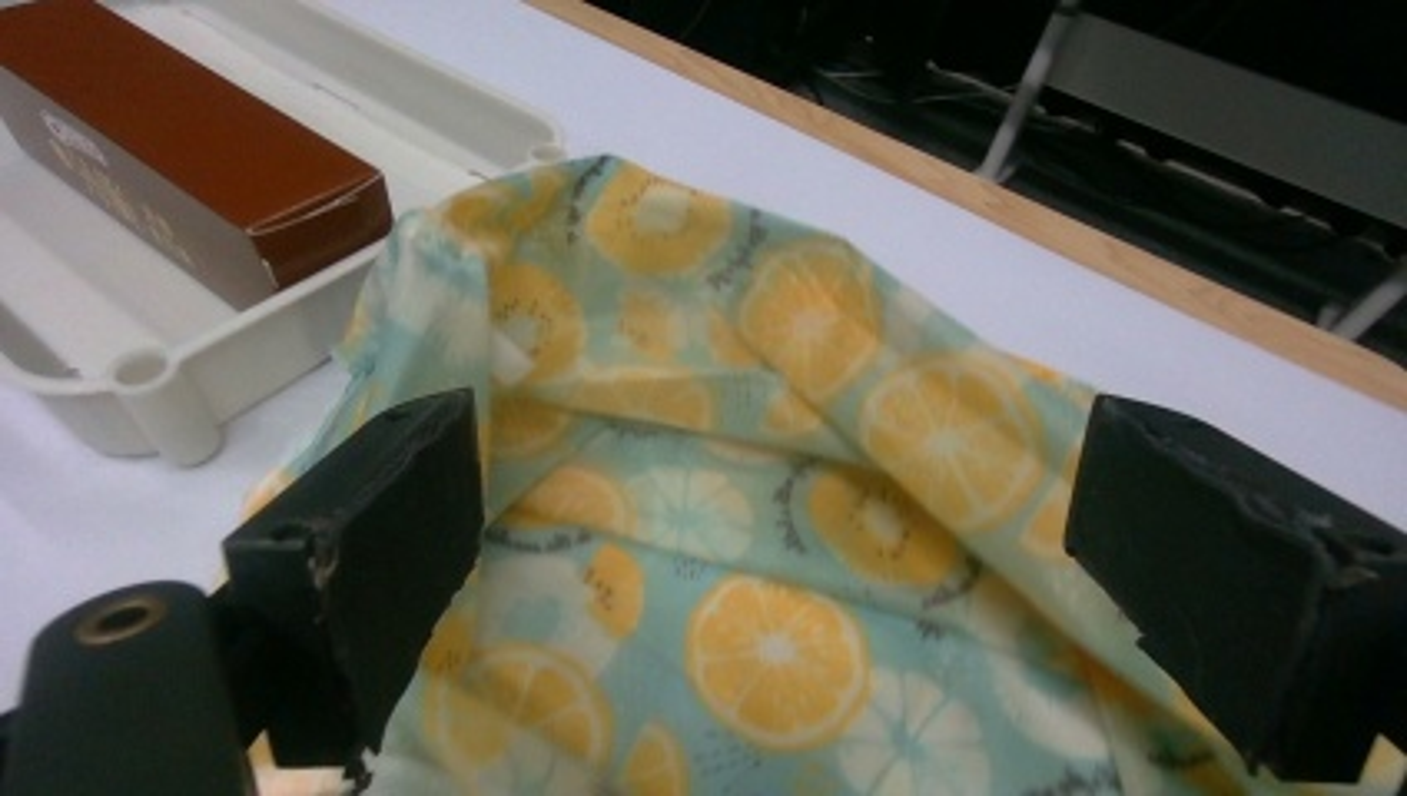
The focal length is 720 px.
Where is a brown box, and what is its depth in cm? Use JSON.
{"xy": [227, 184], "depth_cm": 22.3}
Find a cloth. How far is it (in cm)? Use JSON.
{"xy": [778, 608], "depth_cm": 21.5}
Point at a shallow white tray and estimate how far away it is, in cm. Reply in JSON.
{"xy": [144, 359], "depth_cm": 20.0}
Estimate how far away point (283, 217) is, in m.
0.216
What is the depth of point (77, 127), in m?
0.242
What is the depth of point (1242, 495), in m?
0.068
